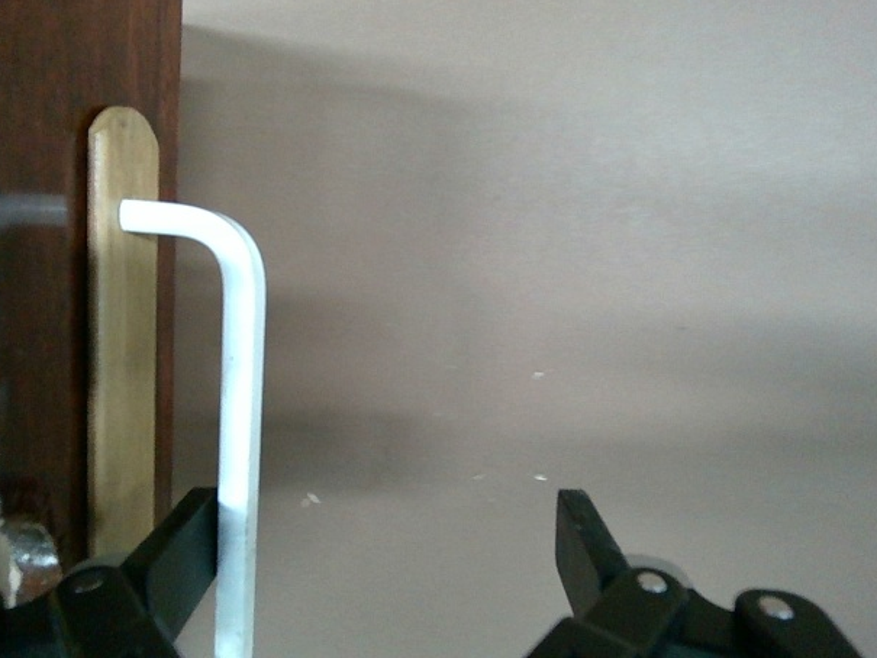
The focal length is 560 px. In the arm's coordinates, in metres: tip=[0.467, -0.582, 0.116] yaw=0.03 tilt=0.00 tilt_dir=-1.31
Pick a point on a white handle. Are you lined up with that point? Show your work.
White handle: pixel (237, 397)
Where the gripper would land: (408, 414)
Offset right in the picture ≈ -0.035 m
Offset up in the picture ≈ 0.046 m
Picture right, in the arm's axes = (cos(yaw), sin(yaw)) = (cos(0.03), sin(0.03)) = (1.000, 0.030)
Picture up, in the arm's axes = (-sin(yaw), cos(yaw)) = (-0.030, 1.000)
Move = offset right * picture right + offset up * picture up = -0.035 * (1.000, 0.030) + 0.046 * (-0.030, 1.000) = (-0.036, 0.045) m
Target = tip + move = (0.467, -0.582) + (-0.036, 0.045) = (0.431, -0.537) m
Distance to move = sqrt((-0.036)^2 + 0.045^2) = 0.058 m
Lined up (within 0.02 m)? 0.058 >= 0.02, so no
